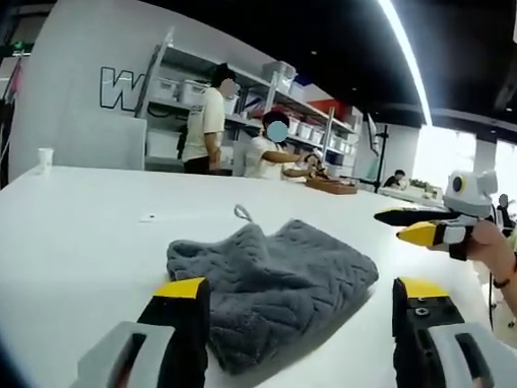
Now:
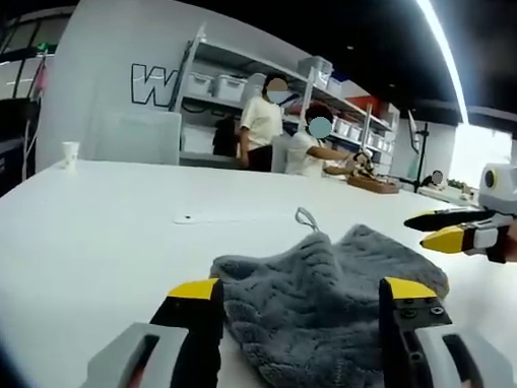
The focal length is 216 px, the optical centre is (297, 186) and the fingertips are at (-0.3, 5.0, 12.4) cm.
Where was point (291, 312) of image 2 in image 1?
[223, 281]
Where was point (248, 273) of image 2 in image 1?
[193, 253]
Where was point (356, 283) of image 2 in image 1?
[278, 262]
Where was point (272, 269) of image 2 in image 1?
[213, 252]
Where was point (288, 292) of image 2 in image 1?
[224, 268]
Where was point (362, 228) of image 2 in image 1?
[296, 222]
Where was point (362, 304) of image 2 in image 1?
[276, 276]
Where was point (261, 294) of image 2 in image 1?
[201, 267]
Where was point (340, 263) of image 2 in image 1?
[268, 248]
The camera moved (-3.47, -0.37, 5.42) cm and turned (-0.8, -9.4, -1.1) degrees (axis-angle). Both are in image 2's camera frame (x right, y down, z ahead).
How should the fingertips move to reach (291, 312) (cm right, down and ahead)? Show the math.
Match in image 1: (223, 281)
Lens distortion: too large to triangulate
Estimated depth ≈ 13.0 cm
Right of the camera ≈ -0.5 cm
Down from the camera ≈ 8.6 cm
Offset = (right, down, depth) − fingertips = (-0.5, 8.6, 13.0) − (-0.3, 5.0, 12.4) = (-0.2, 3.6, 0.6) cm
Between the fingers? no
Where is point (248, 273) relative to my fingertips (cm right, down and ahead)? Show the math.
Match in image 1: (193, 253)
Lens distortion: too large to triangulate
Estimated depth ≈ 15.9 cm
Right of the camera ≈ -4.0 cm
Down from the camera ≈ 6.9 cm
Offset = (right, down, depth) − fingertips = (-4.0, 6.9, 15.9) − (-0.3, 5.0, 12.4) = (-3.7, 1.9, 3.5) cm
Between the fingers? no
